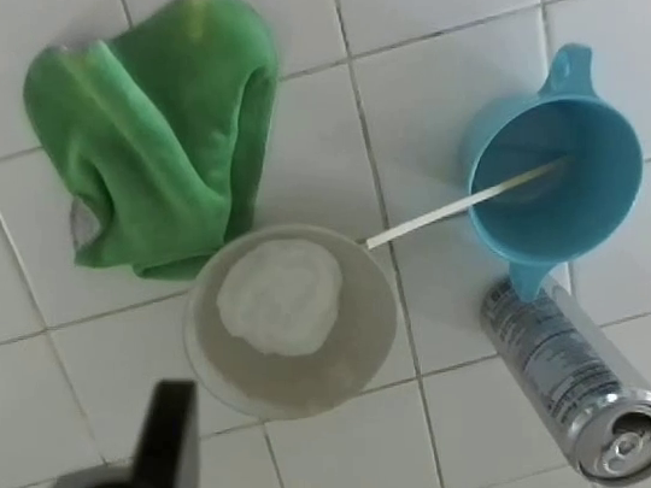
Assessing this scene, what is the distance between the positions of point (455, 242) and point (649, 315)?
0.151 meters

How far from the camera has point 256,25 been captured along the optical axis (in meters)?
0.490

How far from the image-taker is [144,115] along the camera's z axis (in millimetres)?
472

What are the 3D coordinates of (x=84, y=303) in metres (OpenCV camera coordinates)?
(-0.151, 0.037, 0.545)

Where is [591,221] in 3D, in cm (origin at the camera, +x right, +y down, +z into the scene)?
(15.2, -1.2, 51.9)

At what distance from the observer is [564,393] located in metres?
0.466

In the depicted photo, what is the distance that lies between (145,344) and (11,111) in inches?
6.57

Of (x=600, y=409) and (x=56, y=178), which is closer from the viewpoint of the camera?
(x=600, y=409)

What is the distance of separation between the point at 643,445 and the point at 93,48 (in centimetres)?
34.7

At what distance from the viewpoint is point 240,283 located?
54.3 cm

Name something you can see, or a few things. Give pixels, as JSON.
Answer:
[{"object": "stick", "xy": [432, 218]}]

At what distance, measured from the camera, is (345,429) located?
61.2 cm

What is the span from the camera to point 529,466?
0.647m

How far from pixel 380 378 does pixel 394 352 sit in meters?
0.022

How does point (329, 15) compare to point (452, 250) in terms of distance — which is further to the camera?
point (452, 250)

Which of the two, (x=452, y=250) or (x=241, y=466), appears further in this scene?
(x=241, y=466)

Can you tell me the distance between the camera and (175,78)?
0.488 meters

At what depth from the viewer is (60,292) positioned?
54.0 cm
